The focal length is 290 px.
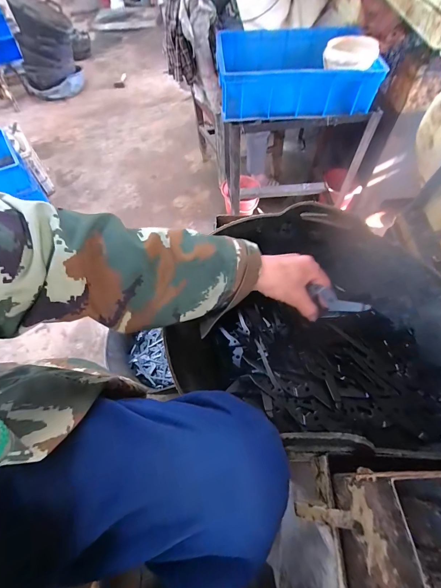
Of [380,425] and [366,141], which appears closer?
[380,425]

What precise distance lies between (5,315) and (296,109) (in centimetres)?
110.5

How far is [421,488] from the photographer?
0.39 meters

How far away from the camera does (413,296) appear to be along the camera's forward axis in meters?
0.48

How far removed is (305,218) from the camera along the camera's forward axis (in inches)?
18.48

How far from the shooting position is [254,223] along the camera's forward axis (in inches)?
18.77

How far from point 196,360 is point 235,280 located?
0.22 m

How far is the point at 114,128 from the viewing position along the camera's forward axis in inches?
96.27

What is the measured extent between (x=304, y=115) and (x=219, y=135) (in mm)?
665

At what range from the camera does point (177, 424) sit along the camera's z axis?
9.30 inches

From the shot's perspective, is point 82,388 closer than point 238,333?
Yes

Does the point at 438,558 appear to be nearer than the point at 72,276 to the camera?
No

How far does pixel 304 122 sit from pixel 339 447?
110.4 cm

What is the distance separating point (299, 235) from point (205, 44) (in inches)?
46.85

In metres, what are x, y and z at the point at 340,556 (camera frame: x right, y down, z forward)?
(0.130, 0.284, 0.312)

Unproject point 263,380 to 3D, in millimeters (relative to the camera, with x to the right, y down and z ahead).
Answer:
(66, 132, 441)

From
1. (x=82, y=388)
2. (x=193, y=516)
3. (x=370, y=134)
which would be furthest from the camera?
(x=370, y=134)

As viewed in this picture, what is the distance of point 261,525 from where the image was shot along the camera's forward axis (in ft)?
0.71

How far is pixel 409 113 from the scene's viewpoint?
1245mm

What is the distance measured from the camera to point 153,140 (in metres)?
2.32

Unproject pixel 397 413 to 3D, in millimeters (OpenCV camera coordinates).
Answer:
(251, 170, 410)

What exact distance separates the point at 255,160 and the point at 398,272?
1.55 meters

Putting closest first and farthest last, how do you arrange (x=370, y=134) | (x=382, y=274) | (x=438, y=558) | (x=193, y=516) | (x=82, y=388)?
1. (x=193, y=516)
2. (x=82, y=388)
3. (x=438, y=558)
4. (x=382, y=274)
5. (x=370, y=134)
